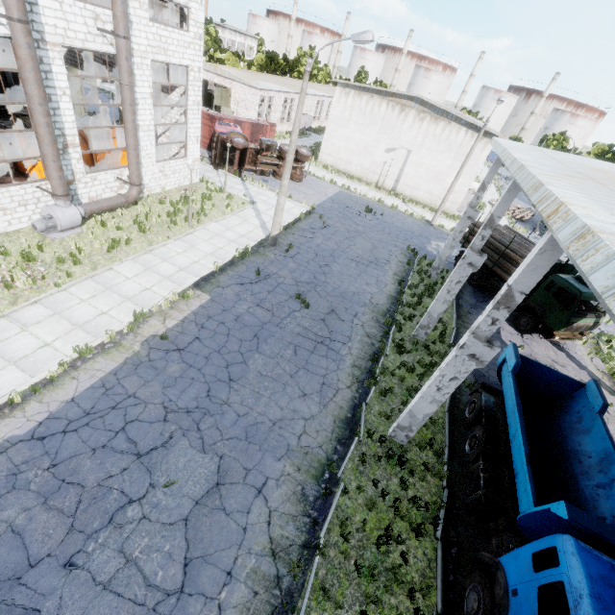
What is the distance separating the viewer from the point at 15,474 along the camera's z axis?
7.13m

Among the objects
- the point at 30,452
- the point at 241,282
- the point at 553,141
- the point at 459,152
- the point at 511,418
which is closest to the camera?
the point at 30,452

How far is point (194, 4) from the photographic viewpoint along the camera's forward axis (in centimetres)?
1653

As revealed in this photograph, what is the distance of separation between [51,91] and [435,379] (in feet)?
59.8

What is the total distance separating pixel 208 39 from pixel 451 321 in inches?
2167

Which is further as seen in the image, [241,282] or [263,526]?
[241,282]

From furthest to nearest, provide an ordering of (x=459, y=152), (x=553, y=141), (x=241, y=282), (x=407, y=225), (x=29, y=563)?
(x=553, y=141), (x=459, y=152), (x=407, y=225), (x=241, y=282), (x=29, y=563)

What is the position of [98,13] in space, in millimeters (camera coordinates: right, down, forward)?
(-8772, -12321, 12906)

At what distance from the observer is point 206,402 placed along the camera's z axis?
9.68 meters

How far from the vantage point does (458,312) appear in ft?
58.6

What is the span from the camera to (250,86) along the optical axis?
3584 cm

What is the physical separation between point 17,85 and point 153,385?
31508 millimetres

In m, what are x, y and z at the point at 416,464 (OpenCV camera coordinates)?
(3.50, 5.04, 9.86)

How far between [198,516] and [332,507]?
3.36 meters

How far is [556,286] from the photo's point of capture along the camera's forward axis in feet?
52.4

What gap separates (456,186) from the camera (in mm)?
31469

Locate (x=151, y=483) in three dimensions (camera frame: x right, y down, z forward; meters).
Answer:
(-3.89, 4.39, 7.66)

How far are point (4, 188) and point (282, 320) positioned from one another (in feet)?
41.7

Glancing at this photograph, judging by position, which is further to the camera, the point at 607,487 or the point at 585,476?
the point at 585,476

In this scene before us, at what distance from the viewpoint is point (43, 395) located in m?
8.62

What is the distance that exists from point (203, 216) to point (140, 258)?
19.4 ft

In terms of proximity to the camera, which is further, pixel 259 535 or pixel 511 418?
pixel 511 418

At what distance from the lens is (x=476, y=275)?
68.2ft
